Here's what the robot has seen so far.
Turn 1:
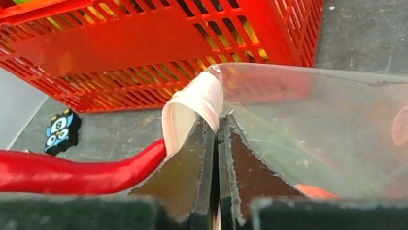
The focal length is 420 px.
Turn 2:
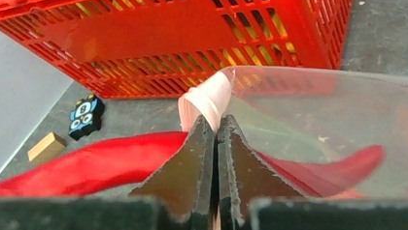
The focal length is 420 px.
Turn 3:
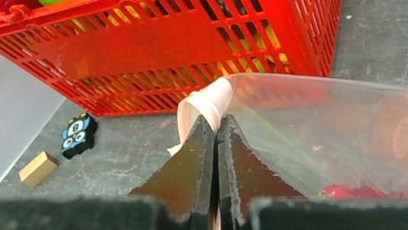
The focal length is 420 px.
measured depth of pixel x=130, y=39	446 millimeters
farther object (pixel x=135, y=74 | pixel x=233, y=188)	pixel x=135, y=74
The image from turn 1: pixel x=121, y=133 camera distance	603 millimeters
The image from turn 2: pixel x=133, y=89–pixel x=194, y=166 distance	515 millimeters
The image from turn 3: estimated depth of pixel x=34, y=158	708 millimeters
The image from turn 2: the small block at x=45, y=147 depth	651 millimeters
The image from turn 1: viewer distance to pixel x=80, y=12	406 millimeters
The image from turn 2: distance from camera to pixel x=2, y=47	745 millimeters
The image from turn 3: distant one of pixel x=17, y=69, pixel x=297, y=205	pixel x=17, y=69
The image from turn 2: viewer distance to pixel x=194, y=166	97 millimeters
